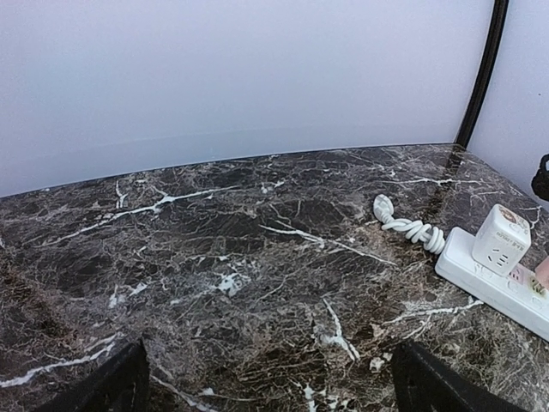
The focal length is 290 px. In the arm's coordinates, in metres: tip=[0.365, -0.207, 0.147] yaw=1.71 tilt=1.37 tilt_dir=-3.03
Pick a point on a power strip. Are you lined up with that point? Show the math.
Power strip: pixel (515, 295)
Going straight down, the gripper lands: below the image
Error right in the image ≈ 0.294 m
Error up in the image ≈ 0.093 m
Image right, in the arm's axes = (cos(yaw), sin(yaw)) = (cos(1.71), sin(1.71)) = (-0.139, 0.990)
Image up, in the arm's axes = (-sin(yaw), cos(yaw)) = (-0.990, -0.139)
Move = error right · image right + error up · image up = 0.294 · (-0.139, 0.990) + 0.093 · (-0.990, -0.139) = (-0.133, 0.278) m
Goal = tip + move = (0.365, -0.207) + (-0.133, 0.278) = (0.232, 0.071) m
Length of the move = √((-0.133)² + 0.278²) = 0.308 m
Lined up (within 0.02 m)? 0.308 ≥ 0.02, so no
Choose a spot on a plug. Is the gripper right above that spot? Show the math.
Plug: pixel (502, 239)
Going straight down, the gripper lands: below the image
Error right in the image ≈ 0.264 m
Error up in the image ≈ 0.138 m
Image right, in the arm's axes = (cos(yaw), sin(yaw)) = (cos(1.71), sin(1.71)) = (-0.139, 0.990)
Image up, in the arm's axes = (-sin(yaw), cos(yaw)) = (-0.990, -0.139)
Move = error right · image right + error up · image up = 0.264 · (-0.139, 0.990) + 0.138 · (-0.990, -0.139) = (-0.173, 0.242) m
Goal = tip + move = (0.365, -0.207) + (-0.173, 0.242) = (0.192, 0.035) m
Length of the move = √((-0.173)² + 0.242²) = 0.297 m
Lined up (within 0.02 m)? 0.297 ≥ 0.02, so no
